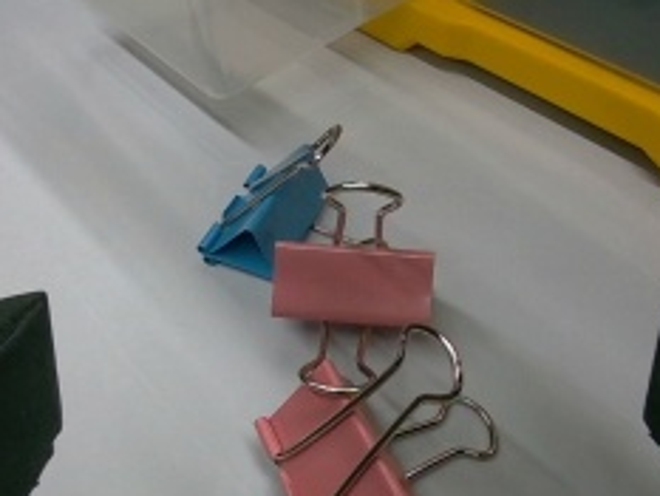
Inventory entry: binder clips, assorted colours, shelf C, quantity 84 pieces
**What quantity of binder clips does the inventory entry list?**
The entry lists 84 pieces.

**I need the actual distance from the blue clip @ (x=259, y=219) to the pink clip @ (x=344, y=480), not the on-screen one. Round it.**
0.08m or so.

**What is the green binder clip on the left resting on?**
That clip is blue, not green; it's on a pale surface.

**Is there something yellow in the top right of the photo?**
Yes, there is something yellow in the top right.

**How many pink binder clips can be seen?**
There are two pink binder clips.

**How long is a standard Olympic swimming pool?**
50 metres

